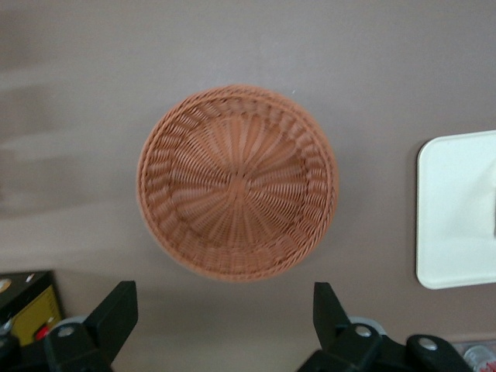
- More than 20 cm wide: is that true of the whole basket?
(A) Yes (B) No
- A
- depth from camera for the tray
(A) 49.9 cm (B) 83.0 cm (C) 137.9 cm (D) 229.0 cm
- A
